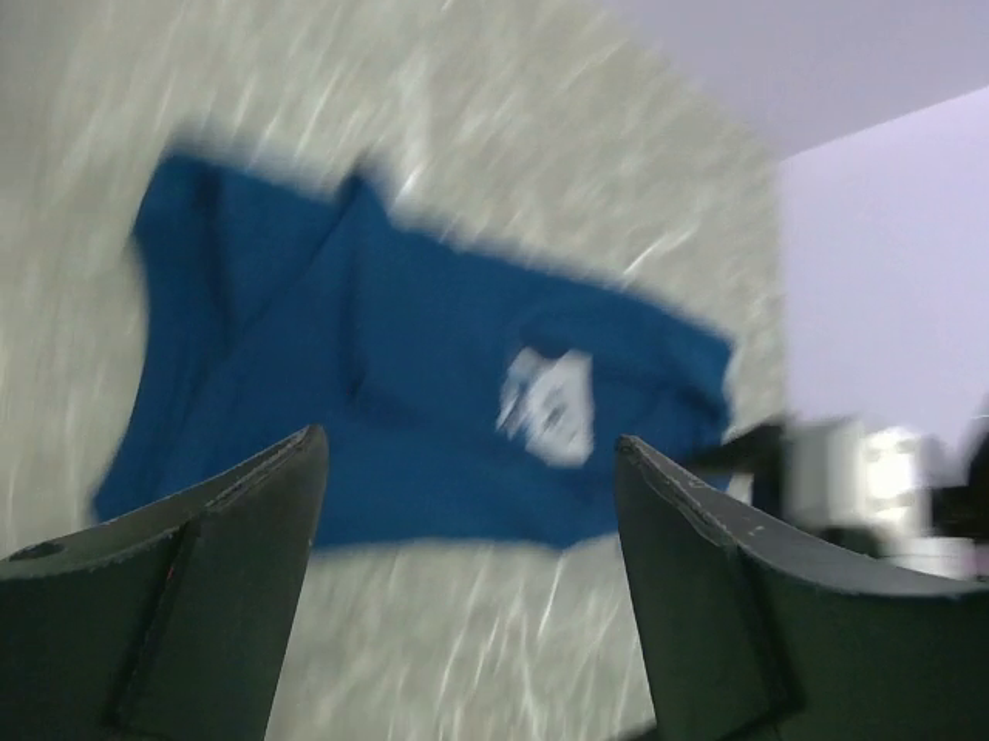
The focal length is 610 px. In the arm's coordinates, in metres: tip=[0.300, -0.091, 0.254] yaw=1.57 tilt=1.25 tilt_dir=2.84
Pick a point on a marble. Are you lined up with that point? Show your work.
Marble: at (527, 130)
Where the gripper would land, going straight down: (186, 485)
Error right in the image ~ 0.228 m
Error up in the image ~ 0.316 m
Image right, in the arm's axes = (cos(yaw), sin(yaw)) = (cos(1.57), sin(1.57)) = (0.001, 1.000)
Image up, in the arm's axes = (-sin(yaw), cos(yaw)) = (-1.000, 0.001)
Move = error right * image right + error up * image up = 0.228 * (0.001, 1.000) + 0.316 * (-1.000, 0.001) = (-0.316, 0.228) m
New position = tip + move = (0.300, -0.091) + (-0.316, 0.228) = (-0.016, 0.137) m
Length of the move = sqrt((-0.316)**2 + 0.228**2) = 0.390 m
Lined up (within 0.02 m)? 0.390 >= 0.02, so no
